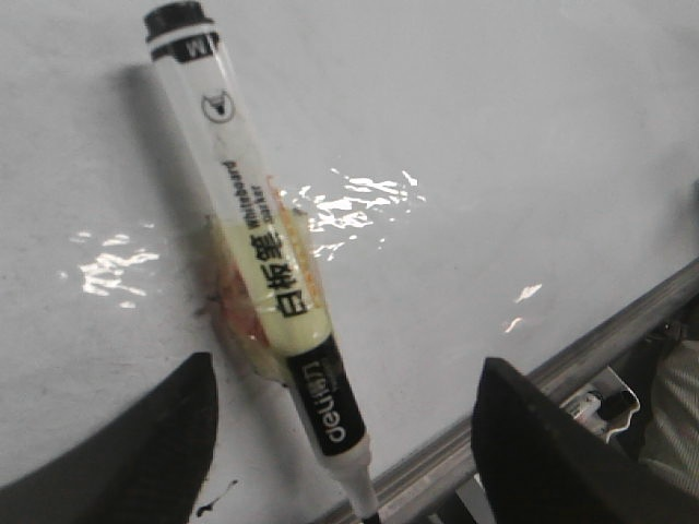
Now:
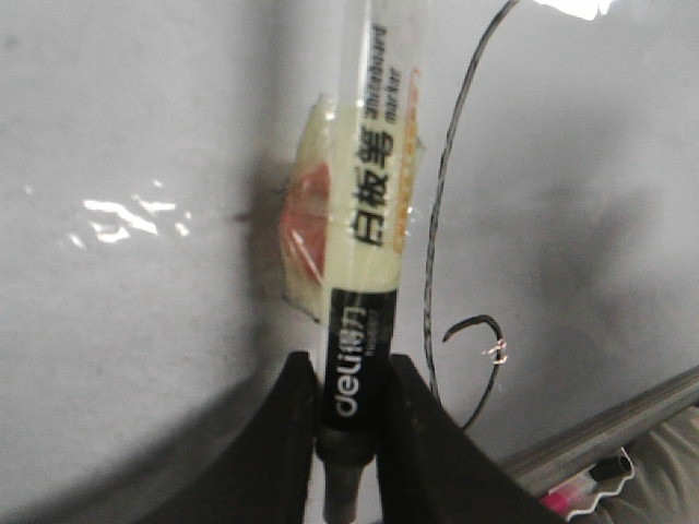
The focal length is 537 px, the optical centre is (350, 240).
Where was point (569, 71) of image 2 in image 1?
[453, 33]
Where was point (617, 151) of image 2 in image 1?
[521, 98]
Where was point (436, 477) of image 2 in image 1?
on the gripper
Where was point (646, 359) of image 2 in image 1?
[601, 288]
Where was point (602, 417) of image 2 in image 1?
[568, 349]
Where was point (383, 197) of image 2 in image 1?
moved
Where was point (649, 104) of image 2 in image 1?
[543, 48]
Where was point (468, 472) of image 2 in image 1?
on the gripper
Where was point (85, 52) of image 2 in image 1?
out of view
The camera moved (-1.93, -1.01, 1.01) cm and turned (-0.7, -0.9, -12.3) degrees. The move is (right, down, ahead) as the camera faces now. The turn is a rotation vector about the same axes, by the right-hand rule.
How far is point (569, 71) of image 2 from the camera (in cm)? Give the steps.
In image 1: (453, 33)
Lens distortion: small
With the camera's turn undone = (453, 33) rotated by (0.7, 0.9, 12.3) degrees = (505, 53)
Parallax in x = 505 - 569 = -64 px
Pixels from centre = 505 - 350 = 155 px
Depth = (focal length × move right - pixels from centre × move ahead) / parallax = (537 × (-1.93) - 155 × 1.01) / (-64) = (-1036.41 - 156.55) / (-64) = -1192.96 / (-64) = 18.6 cm
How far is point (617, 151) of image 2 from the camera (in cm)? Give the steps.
In image 1: (521, 98)
Lens distortion: small
With the camera's turn undone = (521, 98) rotated by (0.7, 0.9, 12.3) degrees = (558, 131)
Parallax in x = 558 - 617 = -59 px
Pixels from centre = 558 - 350 = 208 px
Depth = (focal length × move right - pixels from centre × move ahead) / parallax = (537 × (-1.93) - 208 × 1.01) / (-59) = (-1036.41 - 210.08) / (-59) = -1246.49 / (-59) = 21.1 cm
